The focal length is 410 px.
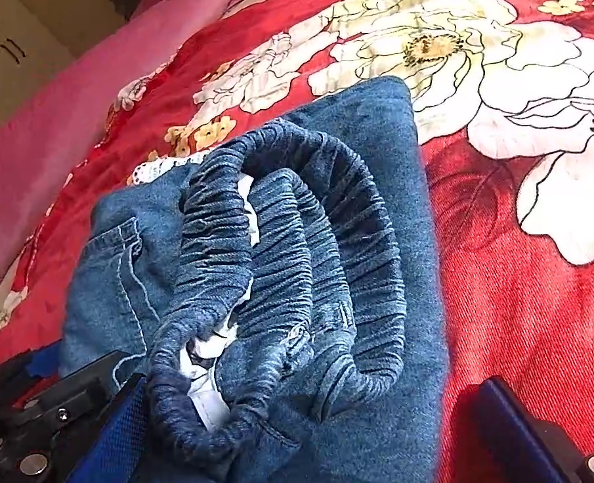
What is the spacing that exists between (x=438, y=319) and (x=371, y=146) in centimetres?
7.3

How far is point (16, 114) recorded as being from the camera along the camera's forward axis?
0.65 metres

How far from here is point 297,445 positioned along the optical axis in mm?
107

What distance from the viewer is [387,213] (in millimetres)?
136

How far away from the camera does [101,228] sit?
0.588ft

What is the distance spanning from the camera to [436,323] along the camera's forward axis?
11.3 centimetres

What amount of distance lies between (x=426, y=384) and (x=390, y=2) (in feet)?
1.04

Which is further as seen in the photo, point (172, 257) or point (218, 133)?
point (218, 133)

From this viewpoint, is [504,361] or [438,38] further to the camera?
[438,38]

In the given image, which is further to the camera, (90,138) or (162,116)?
(90,138)

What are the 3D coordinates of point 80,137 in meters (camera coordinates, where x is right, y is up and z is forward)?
(-0.413, 0.203, 0.671)

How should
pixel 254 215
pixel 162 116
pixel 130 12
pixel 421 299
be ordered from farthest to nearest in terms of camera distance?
pixel 130 12 > pixel 162 116 > pixel 254 215 > pixel 421 299

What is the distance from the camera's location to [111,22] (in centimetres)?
229.1

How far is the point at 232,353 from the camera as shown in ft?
0.39

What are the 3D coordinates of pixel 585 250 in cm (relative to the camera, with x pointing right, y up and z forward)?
(9.0, -0.1, 10.2)

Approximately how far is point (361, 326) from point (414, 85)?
14.8cm

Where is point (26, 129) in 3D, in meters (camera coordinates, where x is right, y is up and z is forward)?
(-0.529, 0.226, 0.636)

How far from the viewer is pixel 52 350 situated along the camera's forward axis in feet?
0.68

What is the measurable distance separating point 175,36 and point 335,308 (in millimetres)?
837

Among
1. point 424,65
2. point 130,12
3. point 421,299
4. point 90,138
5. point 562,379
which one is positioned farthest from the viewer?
point 130,12

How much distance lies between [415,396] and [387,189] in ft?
0.24

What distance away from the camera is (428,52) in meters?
0.22

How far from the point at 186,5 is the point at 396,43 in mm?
749
